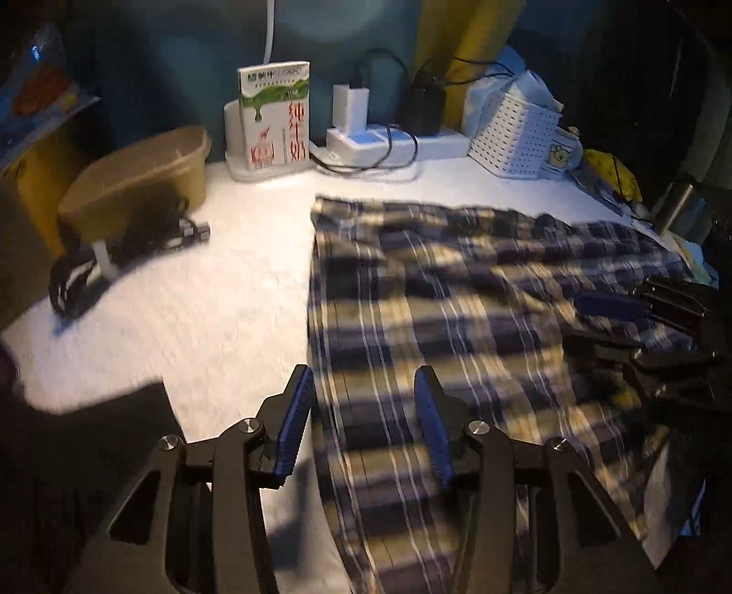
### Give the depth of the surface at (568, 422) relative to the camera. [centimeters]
About 11.7 centimeters

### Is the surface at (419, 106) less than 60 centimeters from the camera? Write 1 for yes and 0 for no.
1

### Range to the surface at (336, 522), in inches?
About 3.8 inches

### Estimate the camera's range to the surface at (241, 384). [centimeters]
About 13.3 centimeters

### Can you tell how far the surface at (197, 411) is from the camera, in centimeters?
About 12.1 centimeters

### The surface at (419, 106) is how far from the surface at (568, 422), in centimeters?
About 33.6 centimeters

